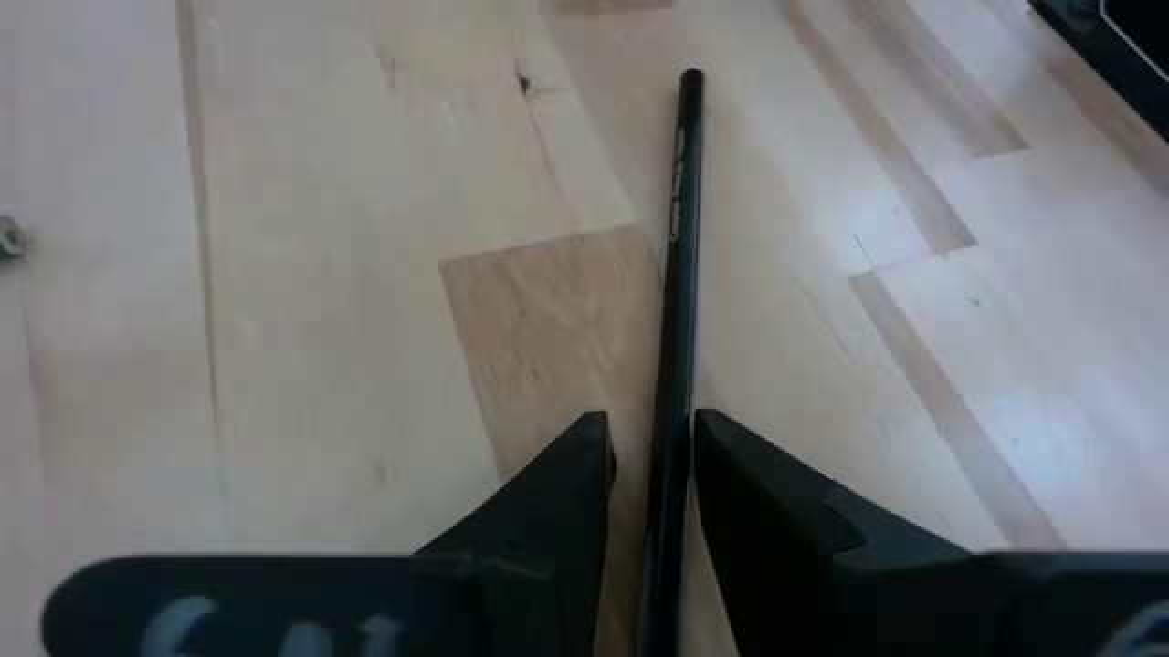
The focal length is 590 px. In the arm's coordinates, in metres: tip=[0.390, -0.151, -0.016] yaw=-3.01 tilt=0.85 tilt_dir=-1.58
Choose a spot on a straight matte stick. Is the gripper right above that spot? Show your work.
Straight matte stick: pixel (676, 356)
Spot straight below the gripper: (645, 436)
Error right in the image ≈ 0.002 m
Error up in the image ≈ 0.009 m
Image right, in the arm's axes = (cos(yaw), sin(yaw)) = (cos(-3.01), sin(-3.01)) = (-0.991, -0.131)
Image up, in the arm's axes = (-sin(yaw), cos(yaw)) = (0.131, -0.991)
Move = error right × image right + error up × image up = 0.002 × (-0.991, -0.131) + 0.009 × (0.131, -0.991) = (-0.001, -0.009) m
New position = tip + move = (0.390, -0.151) + (-0.001, -0.009) = (0.389, -0.160) m
Distance to move = √((-0.001)² + (-0.009)²) = 0.009 m
Lined up (within 0.02 m)? 0.009 < 0.02, so yes
